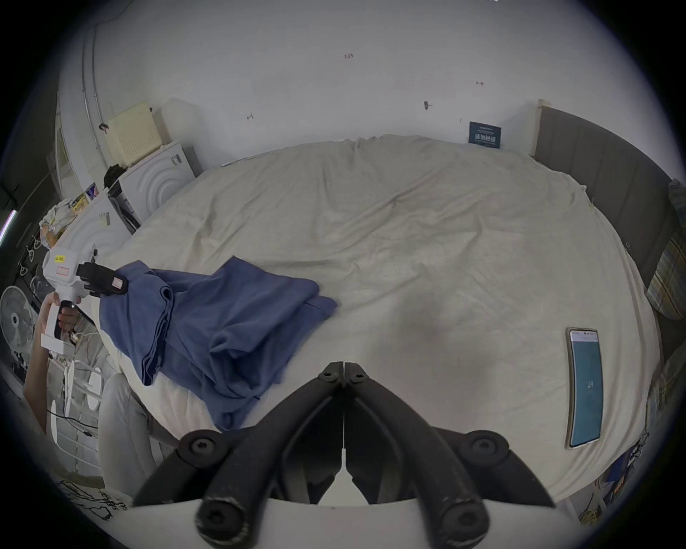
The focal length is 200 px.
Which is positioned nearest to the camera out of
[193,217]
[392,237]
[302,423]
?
[302,423]

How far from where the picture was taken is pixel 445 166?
1.576 feet

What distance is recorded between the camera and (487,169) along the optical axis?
18.07 inches

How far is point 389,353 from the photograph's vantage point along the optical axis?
0.669 ft

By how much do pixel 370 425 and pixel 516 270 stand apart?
30.8 cm

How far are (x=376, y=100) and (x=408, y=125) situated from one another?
19.9 cm

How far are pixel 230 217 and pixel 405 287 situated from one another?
0.449 meters

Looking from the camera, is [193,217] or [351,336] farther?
[193,217]

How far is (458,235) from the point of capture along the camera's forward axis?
0.288m

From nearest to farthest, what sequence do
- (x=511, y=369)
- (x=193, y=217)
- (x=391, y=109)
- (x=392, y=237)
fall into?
1. (x=511, y=369)
2. (x=392, y=237)
3. (x=193, y=217)
4. (x=391, y=109)

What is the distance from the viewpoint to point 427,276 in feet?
0.838

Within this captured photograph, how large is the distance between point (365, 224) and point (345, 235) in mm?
41

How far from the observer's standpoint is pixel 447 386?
168mm

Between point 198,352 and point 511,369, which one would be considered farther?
point 198,352

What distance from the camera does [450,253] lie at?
0.271 m

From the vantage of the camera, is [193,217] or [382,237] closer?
[382,237]

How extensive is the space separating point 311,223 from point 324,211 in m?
0.043

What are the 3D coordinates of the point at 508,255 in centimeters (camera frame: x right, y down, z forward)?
(25.8, -3.1, 24.8)

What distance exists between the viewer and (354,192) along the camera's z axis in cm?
42.4

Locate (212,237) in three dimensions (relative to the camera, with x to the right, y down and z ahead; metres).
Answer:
(-0.305, -0.087, 0.407)

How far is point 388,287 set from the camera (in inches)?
10.06

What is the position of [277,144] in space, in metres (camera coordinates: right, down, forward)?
(-0.396, -0.782, 1.020)

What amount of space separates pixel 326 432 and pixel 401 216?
13.32 inches
